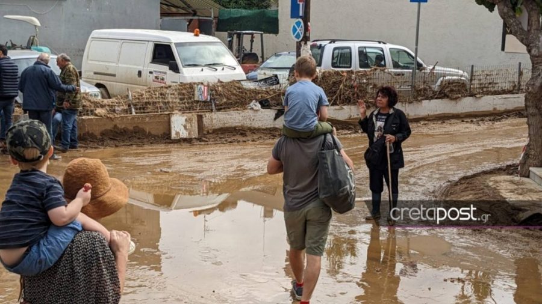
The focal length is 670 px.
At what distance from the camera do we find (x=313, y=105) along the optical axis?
16.4 feet

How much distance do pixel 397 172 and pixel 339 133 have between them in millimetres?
6714

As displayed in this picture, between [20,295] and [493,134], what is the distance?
12.7 m

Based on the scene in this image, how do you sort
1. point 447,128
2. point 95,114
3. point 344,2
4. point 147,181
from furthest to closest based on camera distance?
point 344,2, point 447,128, point 95,114, point 147,181

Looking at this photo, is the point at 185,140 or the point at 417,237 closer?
the point at 417,237

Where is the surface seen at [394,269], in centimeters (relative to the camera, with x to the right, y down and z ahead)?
(114, 109, 621)

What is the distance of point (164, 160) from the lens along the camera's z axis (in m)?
11.0

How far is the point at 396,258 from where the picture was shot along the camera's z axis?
259 inches

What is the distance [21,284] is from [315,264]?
2.33 m

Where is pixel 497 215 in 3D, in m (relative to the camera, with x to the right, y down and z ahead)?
(2.69, 0.76, 7.96)

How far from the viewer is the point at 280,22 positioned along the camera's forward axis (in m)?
27.9

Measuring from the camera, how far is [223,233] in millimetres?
7203

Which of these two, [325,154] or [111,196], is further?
[325,154]

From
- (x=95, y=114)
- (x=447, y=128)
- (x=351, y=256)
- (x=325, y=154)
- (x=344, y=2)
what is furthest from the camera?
(x=344, y=2)

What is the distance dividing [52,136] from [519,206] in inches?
302

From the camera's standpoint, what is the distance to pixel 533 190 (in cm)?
860

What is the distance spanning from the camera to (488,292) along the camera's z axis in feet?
18.5

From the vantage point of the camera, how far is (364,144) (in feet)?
42.6

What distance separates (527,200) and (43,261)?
665 cm

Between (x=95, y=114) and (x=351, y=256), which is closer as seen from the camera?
(x=351, y=256)

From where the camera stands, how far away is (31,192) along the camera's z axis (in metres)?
2.90

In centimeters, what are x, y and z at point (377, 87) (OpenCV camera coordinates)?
(241, -146, 1509)

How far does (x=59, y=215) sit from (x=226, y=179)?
273 inches
